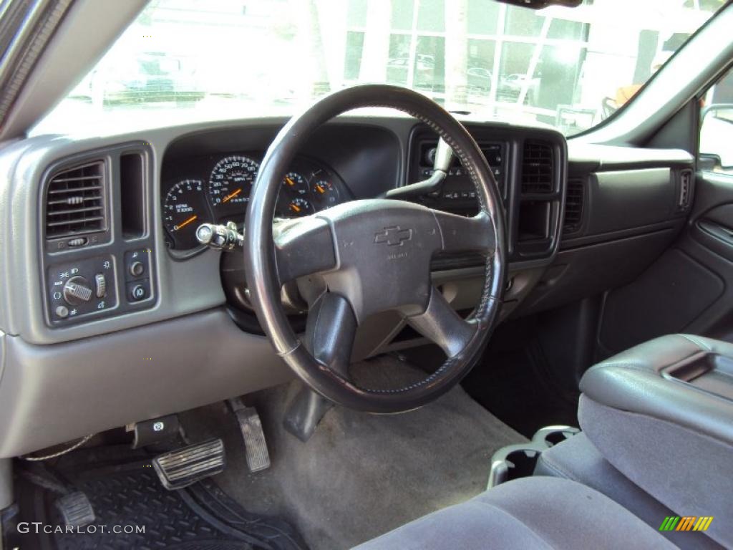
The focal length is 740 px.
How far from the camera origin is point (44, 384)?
1412 mm

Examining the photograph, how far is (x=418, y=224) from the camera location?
134 cm

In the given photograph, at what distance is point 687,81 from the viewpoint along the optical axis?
265cm

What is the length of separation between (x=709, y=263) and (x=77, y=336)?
214 centimetres

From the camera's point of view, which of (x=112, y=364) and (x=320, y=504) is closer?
(x=112, y=364)

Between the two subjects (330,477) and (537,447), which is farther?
(330,477)

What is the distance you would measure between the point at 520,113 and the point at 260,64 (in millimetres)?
1143

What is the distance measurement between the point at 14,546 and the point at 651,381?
1.50 m

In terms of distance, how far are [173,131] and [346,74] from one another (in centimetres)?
72

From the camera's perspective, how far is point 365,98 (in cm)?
128

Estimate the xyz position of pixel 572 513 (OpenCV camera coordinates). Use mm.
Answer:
(335, 389, 1202)

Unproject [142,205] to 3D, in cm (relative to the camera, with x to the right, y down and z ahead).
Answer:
(-43, -13, 142)

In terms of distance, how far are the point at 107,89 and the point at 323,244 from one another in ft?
2.21

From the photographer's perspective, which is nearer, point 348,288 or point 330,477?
point 348,288

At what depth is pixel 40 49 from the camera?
1.22 metres

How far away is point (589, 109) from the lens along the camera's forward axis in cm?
290

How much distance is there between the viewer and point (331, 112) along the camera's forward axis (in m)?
1.23

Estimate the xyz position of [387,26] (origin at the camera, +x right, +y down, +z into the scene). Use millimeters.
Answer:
(65, -761, 2268)

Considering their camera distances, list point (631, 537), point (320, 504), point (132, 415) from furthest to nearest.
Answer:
point (320, 504)
point (132, 415)
point (631, 537)

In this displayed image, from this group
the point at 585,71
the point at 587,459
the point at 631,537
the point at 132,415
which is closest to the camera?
the point at 631,537

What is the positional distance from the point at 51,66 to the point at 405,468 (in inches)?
62.2

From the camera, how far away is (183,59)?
5.32ft

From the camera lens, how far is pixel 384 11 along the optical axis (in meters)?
2.24
